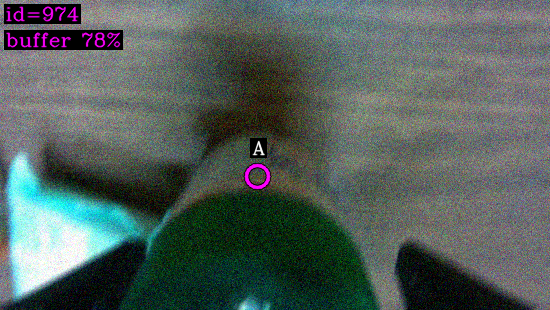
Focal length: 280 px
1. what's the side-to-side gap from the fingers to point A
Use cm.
0.4 centimeters to the left.
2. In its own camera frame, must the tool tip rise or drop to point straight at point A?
Up.
